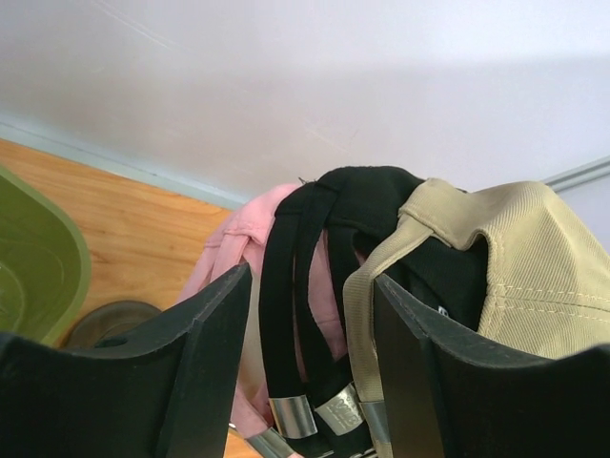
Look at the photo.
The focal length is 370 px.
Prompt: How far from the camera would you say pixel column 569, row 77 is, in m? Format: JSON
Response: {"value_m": 0.500}

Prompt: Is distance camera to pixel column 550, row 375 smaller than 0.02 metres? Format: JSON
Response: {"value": false}

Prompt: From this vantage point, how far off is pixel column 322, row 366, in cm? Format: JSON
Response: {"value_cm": 15.8}

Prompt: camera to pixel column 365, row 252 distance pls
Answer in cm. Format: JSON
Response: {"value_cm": 17.4}

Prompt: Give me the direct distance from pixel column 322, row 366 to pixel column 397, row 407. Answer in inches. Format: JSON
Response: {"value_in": 2.3}

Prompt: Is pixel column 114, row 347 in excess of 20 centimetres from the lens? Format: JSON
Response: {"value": false}

